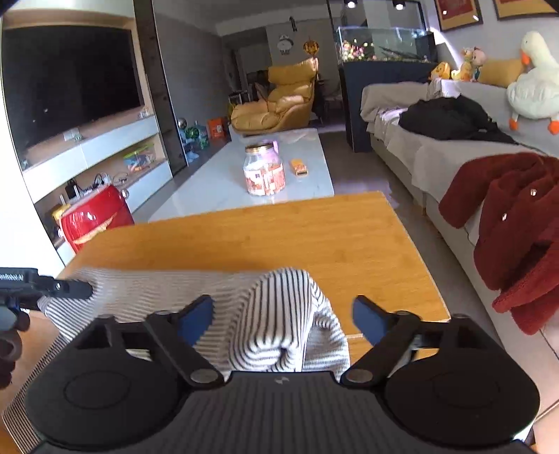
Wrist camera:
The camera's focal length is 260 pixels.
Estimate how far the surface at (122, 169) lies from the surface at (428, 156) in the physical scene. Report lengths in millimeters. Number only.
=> 2578
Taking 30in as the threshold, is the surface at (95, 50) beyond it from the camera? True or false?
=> True
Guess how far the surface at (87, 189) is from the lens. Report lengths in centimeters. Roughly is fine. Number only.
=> 180
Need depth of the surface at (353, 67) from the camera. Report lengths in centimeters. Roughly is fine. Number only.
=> 195
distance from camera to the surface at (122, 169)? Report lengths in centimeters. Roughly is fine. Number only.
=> 226
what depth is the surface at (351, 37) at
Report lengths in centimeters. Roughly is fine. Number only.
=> 186
